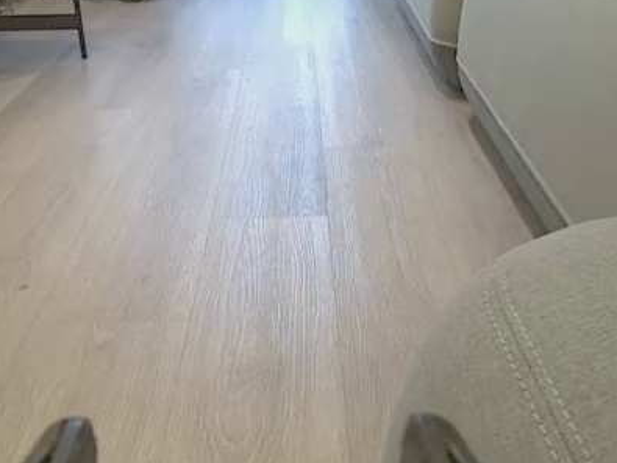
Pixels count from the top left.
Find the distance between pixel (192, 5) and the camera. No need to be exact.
Maybe 282 cm.
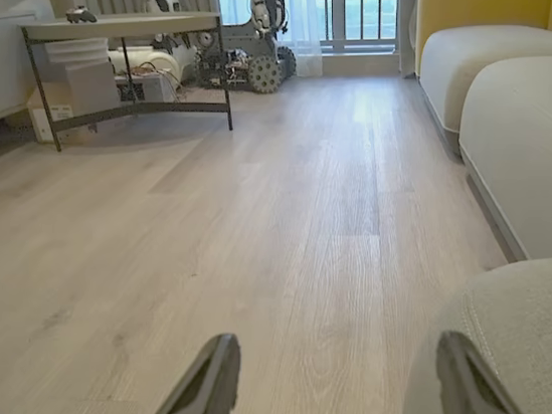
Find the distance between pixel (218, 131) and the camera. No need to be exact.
Maybe 233 cm.
